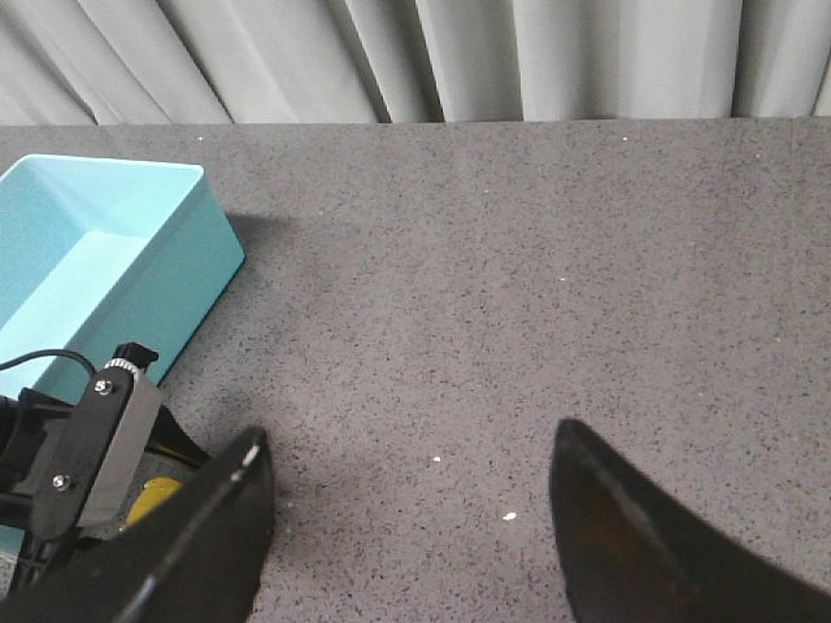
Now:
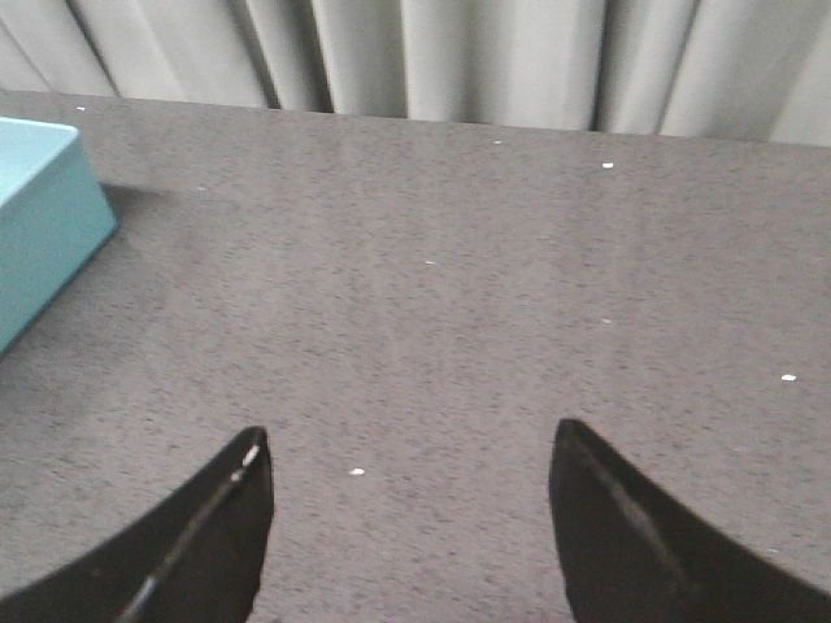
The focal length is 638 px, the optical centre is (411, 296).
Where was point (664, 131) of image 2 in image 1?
[820, 112]
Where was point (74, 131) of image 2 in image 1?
[200, 170]
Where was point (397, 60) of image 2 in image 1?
[509, 59]
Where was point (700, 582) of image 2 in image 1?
on the gripper
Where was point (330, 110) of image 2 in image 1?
[440, 119]
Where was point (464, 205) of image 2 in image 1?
[595, 213]
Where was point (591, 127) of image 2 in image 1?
[732, 113]
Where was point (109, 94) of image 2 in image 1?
[224, 120]
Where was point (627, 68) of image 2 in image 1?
[776, 45]
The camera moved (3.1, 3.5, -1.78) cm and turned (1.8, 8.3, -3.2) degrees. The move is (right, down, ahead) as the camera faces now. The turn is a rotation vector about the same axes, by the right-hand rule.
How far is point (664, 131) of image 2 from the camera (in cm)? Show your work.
Match in image 1: (820, 112)
Lens distortion: small
Corrected for the turn = (820, 112) rotated by (-1.8, -8.3, 3.2) degrees = (705, 165)
Parallax in x = 705 - 664 = 41 px
Pixels from centre = 705 - 411 = 294 px
Depth = (focal length * move right - pixels from centre * move ahead) / parallax = (638 * 3.1 - 294 * (-1.78)) / 41 = (1977.8 - (-523.32)) / 41 = 2501.12 / 41 = 61.0 cm
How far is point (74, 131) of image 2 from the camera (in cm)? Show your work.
Match in image 1: (200, 170)
Lens distortion: small
Corrected for the turn = (200, 170) rotated by (-1.8, -8.3, 3.2) degrees = (101, 169)
Parallax in y = 169 - 131 = 38 px
Pixels from centre = 169 - 296 = -127 px
Depth = (focal length * move down - pixels from centre * move ahead) / parallax = (638 * 3.5 - (-127) * (-1.78)) / 38 = (2233 - 226.06) / 38 = 2006.94 / 38 = 52.8 cm
